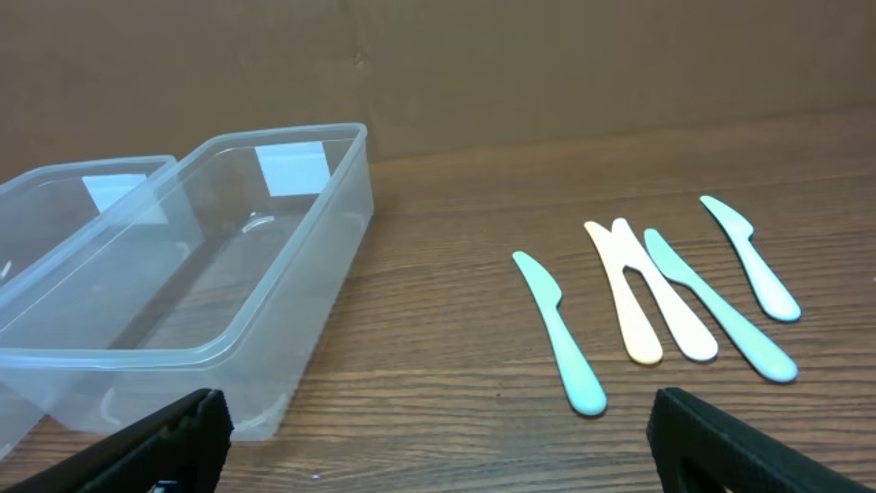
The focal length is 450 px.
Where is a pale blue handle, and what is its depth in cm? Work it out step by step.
Location: (761, 351)
Edge pixels: (690, 280), (790, 381)
Span in pixels = sqrt((790 - 690)^2 + (381 - 280)^2) = 142 px
Physical span ≈ 9.8 cm
Depth = focal length * physical span / span in pixels = 450 * 9.8 / 142 = 31.1 cm
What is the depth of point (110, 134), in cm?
62.0
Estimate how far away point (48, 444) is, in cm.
30.8
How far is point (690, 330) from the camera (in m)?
0.31
